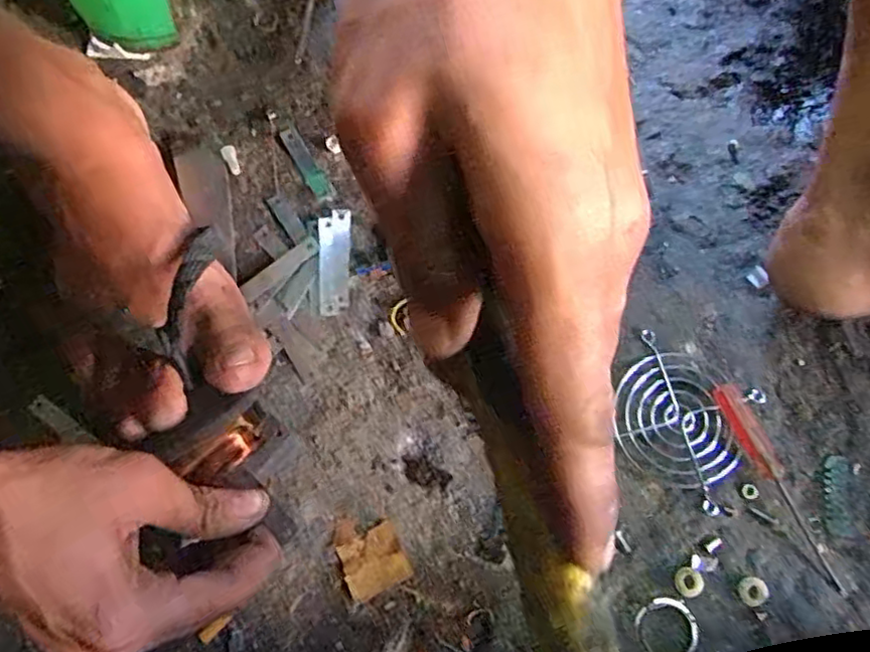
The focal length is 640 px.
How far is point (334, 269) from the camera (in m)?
0.395
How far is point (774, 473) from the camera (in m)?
0.341
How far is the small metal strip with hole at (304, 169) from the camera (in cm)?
41.8
